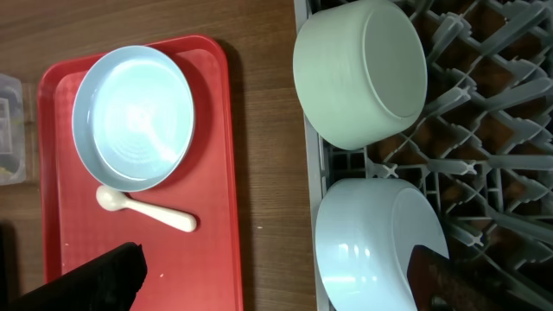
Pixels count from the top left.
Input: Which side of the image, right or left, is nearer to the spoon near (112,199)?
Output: left
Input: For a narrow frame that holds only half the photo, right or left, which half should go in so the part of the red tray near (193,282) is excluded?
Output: right
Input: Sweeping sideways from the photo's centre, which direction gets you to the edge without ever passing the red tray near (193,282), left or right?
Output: right
